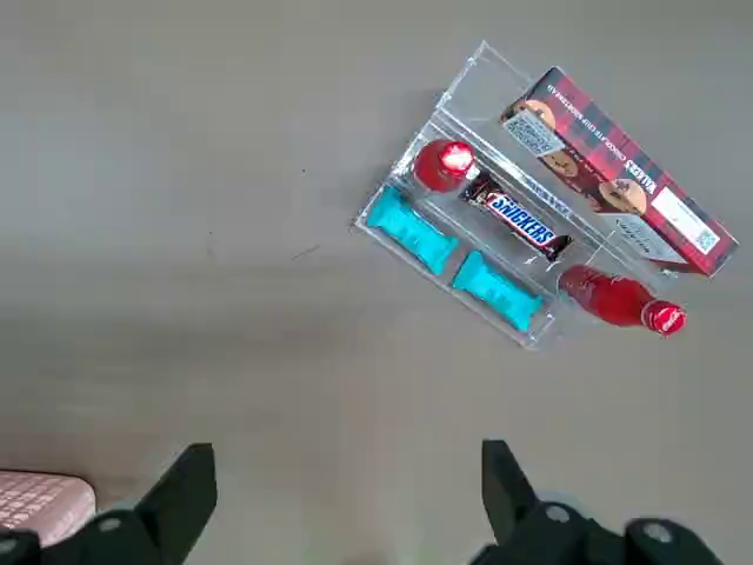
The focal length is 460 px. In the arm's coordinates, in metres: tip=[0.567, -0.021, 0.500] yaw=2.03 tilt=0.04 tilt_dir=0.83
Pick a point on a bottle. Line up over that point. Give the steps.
Bottle: pixel (620, 300)
Where the gripper would land: (368, 270)
Gap right in the image ≈ 0.250 m
Gap up in the image ≈ -0.006 m
Image right, in the arm's axes = (cos(yaw), sin(yaw)) = (cos(2.03), sin(2.03)) = (-0.443, 0.896)
Image up, in the arm's axes = (-sin(yaw), cos(yaw)) = (-0.896, -0.443)
Move = gap right × image right + gap up × image up = 0.250 × (-0.443, 0.896) + (-0.006) × (-0.896, -0.443) = (-0.105, 0.227) m
New position = tip + move = (0.567, -0.021) + (-0.105, 0.227) = (0.462, 0.206) m
Length of the move = √((-0.105)² + 0.227²) = 0.250 m
Lined up already (within 0.02 m)? 0.250 ≥ 0.02, so no
